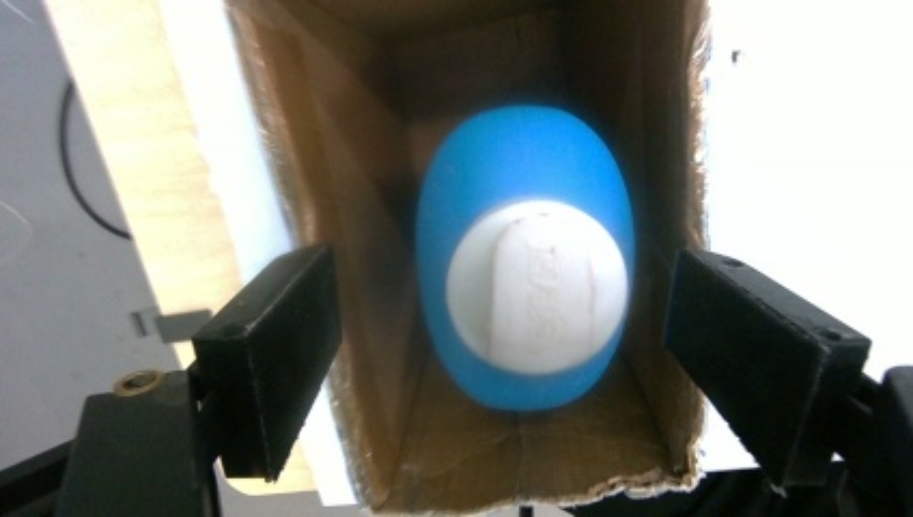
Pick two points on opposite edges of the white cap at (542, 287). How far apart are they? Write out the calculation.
Physical span ≈ 2.7 cm
Opposite edges: (446, 287), (627, 287)
Apparent span = 627 − 446 = 181 px
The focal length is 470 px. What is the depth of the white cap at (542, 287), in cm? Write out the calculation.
Distance = focal length × physical span / apparent span = 470 × 2.7 / 181 = 7.0 cm
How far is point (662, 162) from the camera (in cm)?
11.7
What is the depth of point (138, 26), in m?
0.28
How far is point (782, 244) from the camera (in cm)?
26.6
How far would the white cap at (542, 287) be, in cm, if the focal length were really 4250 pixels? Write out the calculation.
Distance = focal length × physical span / apparent span = 4250 × 2.7 / 181 = 63.4 cm
